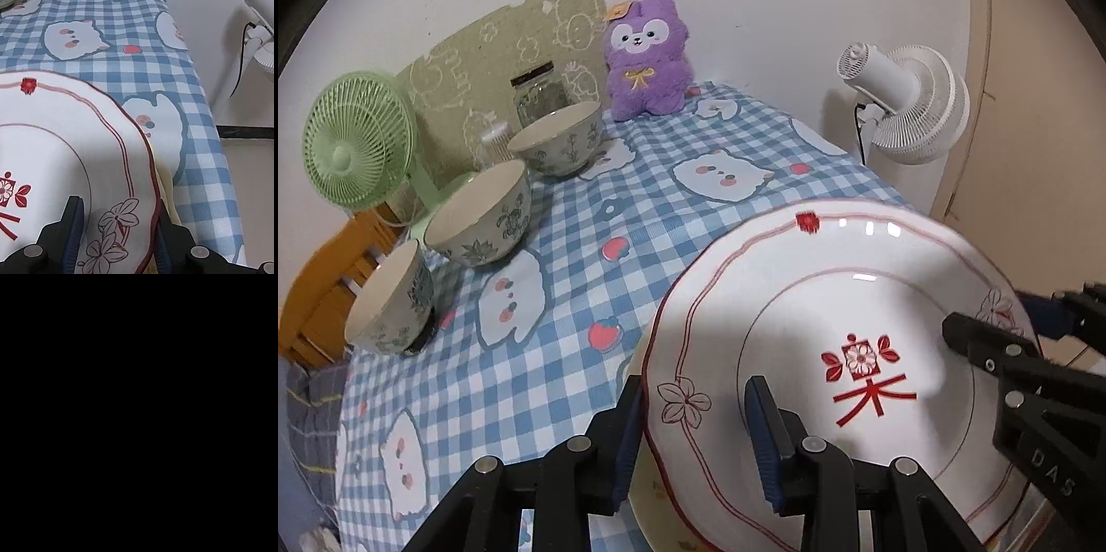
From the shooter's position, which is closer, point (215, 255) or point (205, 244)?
point (215, 255)

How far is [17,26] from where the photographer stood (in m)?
0.30

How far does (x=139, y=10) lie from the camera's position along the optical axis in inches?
13.71

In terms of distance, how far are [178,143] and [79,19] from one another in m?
0.24

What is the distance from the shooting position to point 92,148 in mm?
130

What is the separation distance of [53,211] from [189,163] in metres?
0.12

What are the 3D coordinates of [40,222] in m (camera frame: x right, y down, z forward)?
(-0.053, 0.048, 0.123)

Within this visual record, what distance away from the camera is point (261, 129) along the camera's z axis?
1139mm

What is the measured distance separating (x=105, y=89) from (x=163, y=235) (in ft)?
0.58

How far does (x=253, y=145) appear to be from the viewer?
1.16m

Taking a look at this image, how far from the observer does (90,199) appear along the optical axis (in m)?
0.12

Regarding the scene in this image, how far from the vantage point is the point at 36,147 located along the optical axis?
0.468 ft

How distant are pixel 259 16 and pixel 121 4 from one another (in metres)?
0.33

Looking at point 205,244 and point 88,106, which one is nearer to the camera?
point 88,106

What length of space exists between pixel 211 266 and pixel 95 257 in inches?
2.16

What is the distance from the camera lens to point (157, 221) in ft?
0.31

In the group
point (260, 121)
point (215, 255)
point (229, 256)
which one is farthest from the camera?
point (260, 121)

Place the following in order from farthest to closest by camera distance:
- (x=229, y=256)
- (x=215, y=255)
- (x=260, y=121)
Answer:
(x=260, y=121) > (x=229, y=256) > (x=215, y=255)

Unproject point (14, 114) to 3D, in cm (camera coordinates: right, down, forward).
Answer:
(-8.0, -1.6, 14.7)

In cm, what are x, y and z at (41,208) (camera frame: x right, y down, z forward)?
(-5.3, 4.1, 12.7)

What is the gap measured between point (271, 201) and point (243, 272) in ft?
3.68

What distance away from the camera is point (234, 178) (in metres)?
1.04

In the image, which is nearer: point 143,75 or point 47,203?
point 47,203
